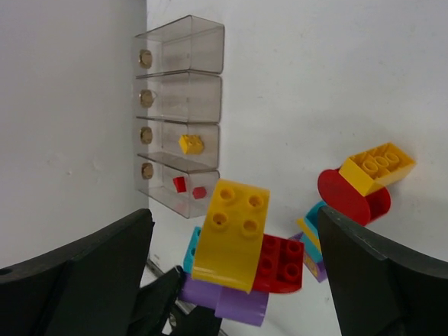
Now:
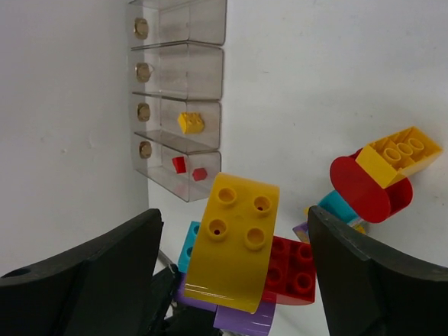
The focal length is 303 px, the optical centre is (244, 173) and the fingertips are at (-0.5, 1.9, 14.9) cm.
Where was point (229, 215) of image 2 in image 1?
[229, 210]
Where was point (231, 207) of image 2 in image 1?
[230, 204]
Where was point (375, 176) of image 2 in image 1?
[356, 186]
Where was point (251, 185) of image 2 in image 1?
[246, 187]
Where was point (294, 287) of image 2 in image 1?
[284, 275]
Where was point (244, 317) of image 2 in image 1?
[242, 306]
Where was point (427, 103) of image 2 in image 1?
[400, 122]
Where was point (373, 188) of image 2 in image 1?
[355, 196]
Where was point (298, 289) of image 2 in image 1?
[287, 276]
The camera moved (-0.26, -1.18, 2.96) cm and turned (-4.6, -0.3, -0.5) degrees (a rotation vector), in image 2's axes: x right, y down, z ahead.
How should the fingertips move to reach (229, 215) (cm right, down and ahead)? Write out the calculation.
Same point in image 1: (229, 210)
Lens distortion: small
Without the rotation = (229, 210) rotated by (4.6, 0.3, 0.5) degrees = (230, 185)
Parallax in y = 185 − 215 = -30 px
Pixels from centre = 185 − 173 = 12 px
Depth = (focal length × move down − pixels from centre × move ahead) ÷ parallax = (303 × (-1.18) − 12 × 2.96) ÷ (-30) = (-357.54 − 35.52) ÷ (-30) = -393.06 ÷ (-30) = 13.1 cm
Right of the camera = (x − centre x) × depth ÷ focal length = (229 − 244) × 13.1 ÷ 303 = -0.6 cm
Down from the camera = (y − centre y) × depth ÷ focal length = (215 − 173) × 13.1 ÷ 303 = 1.8 cm
Offset = (right, down, depth) − fingertips = (-0.6, 1.8, 13.1) − (-0.5, 1.9, 14.9) = (-0.1, -0.1, -1.8) cm
Would the fingertips close on that exact spot? maybe
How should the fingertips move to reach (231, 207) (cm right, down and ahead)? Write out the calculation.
Same point in image 1: (230, 204)
Lens distortion: small
Without the rotation = (230, 204) rotated by (4.6, 0.3, 0.5) degrees = (231, 179)
Parallax in y = 179 − 207 = -28 px
Pixels from centre = 179 − 173 = 6 px
Depth = (focal length × move down − pixels from centre × move ahead) ÷ parallax = (303 × (-1.18) − 6 × 2.96) ÷ (-28) = (-357.54 − 17.76) ÷ (-28) = -375.3 ÷ (-28) = 13.4 cm
Right of the camera = (x − centre x) × depth ÷ focal length = (231 − 244) × 13.4 ÷ 303 = -0.6 cm
Down from the camera = (y − centre y) × depth ÷ focal length = (207 − 173) × 13.4 ÷ 303 = 1.5 cm
Offset = (right, down, depth) − fingertips = (-0.6, 1.5, 13.4) − (-0.5, 1.9, 14.9) = (-0.1, -0.4, -1.5) cm
Would the fingertips close on that exact spot? maybe
